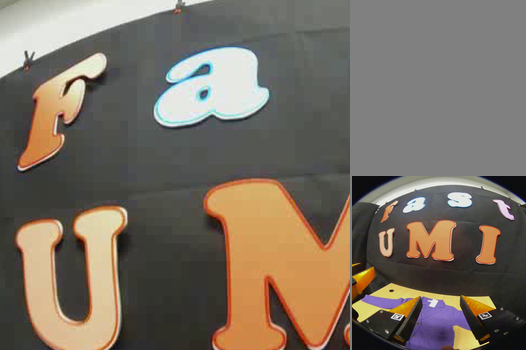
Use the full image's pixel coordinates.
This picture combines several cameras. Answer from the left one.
The z-distance from the camera to point column 80, row 159 is 875 millimeters.
Point column 193, row 17 and point column 222, row 52 sit about 225 millimeters from each other.
From the viewpoint of this photo, point column 12, row 110 is 1153 millimeters away.
Comparing how far point column 150, row 221 and point column 168, row 88 are from the camera, the farther is point column 168, row 88.
Between point column 222, row 52 and point column 120, row 53, the one closer to the camera is point column 222, row 52.
The direct distance between point column 168, row 88 and point column 120, row 53 works out to 291 millimeters.
The distance between the lens and point column 193, row 17 is 957 millimeters.
